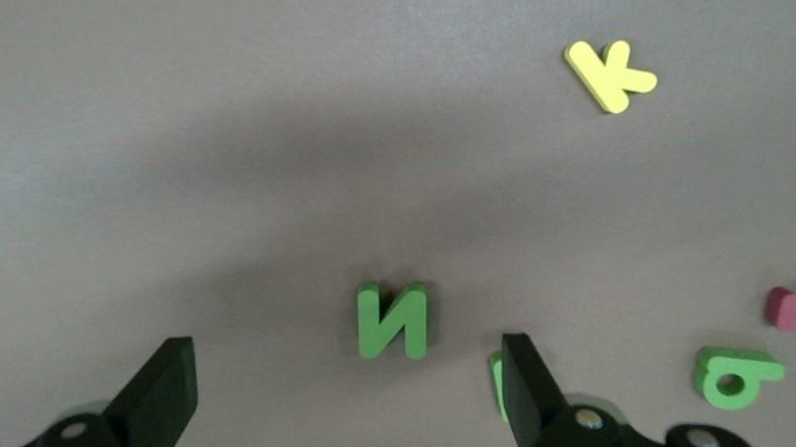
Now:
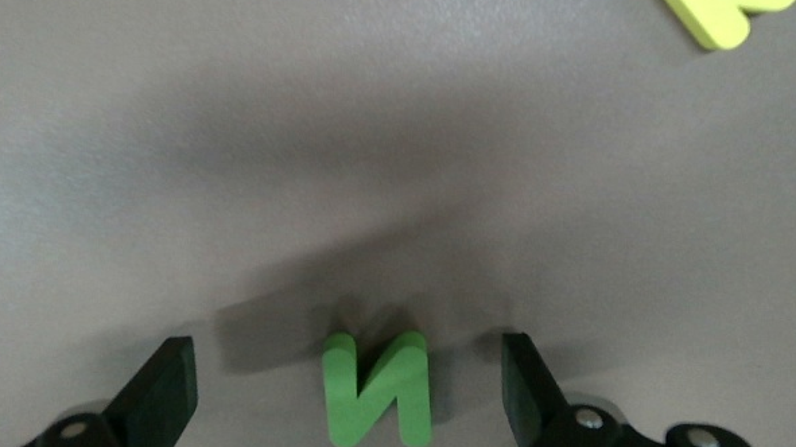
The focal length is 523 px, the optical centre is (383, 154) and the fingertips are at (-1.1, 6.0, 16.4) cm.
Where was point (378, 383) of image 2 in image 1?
[393, 315]
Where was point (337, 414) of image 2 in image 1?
[365, 334]
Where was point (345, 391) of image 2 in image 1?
[371, 319]
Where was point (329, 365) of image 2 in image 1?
[361, 301]
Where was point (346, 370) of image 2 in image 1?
[373, 305]
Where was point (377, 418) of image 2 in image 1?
[391, 338]
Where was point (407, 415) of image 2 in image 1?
[411, 336]
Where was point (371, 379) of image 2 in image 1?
[388, 311]
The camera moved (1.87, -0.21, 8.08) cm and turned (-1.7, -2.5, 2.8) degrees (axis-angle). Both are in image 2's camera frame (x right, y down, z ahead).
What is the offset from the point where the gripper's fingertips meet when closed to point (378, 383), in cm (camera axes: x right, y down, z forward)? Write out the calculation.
In image 1: (393, 315)
Lens distortion: small
Without the rotation = (393, 315) rotated by (1.7, 2.5, -2.8) degrees = (423, 297)
Shift in y = 297 − 383 = -86 px
Pixels from centre = 297 − 154 = 143 px
Depth = (focal length × move down − pixels from centre × move ahead) ÷ shift = (523 × (-0.21) − 143 × 8.08) ÷ (-86) = (-109.83 − 1155.44) ÷ (-86) = -1265.27 ÷ (-86) = 14.7 cm
Right of the camera = (x − centre x) × depth ÷ focal length = (378 − 383) × 14.7 ÷ 523 = -0.1 cm
Down from the camera = (y − centre y) × depth ÷ focal length = (383 − 154) × 14.7 ÷ 523 = 6.4 cm
Offset = (right, down, depth) − fingertips = (-0.1, 6.4, 14.7) − (-1.1, 6.0, 16.4) = (1.0, 0.4, -1.7) cm
Between the fingers? yes
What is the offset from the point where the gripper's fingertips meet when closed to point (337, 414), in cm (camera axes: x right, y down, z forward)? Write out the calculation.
In image 1: (365, 334)
Lens distortion: small
Without the rotation = (365, 334) rotated by (1.7, 2.5, -2.8) degrees = (396, 317)
Shift in y = 317 − 414 = -97 px
Pixels from centre = 317 − 154 = 163 px
Depth = (focal length × move down − pixels from centre × move ahead) ÷ shift = (523 × (-0.21) − 163 × 8.08) ÷ (-97) = (-109.83 − 1317.04) ÷ (-97) = -1426.87 ÷ (-97) = 14.7 cm
Right of the camera = (x − centre x) × depth ÷ focal length = (337 − 383) × 14.7 ÷ 523 = -1.3 cm
Down from the camera = (y − centre y) × depth ÷ focal length = (414 − 154) × 14.7 ÷ 523 = 7.3 cm
Offset = (right, down, depth) − fingertips = (-1.3, 7.3, 14.7) − (-1.1, 6.0, 16.4) = (-0.2, 1.3, -1.7) cm
Between the fingers? maybe
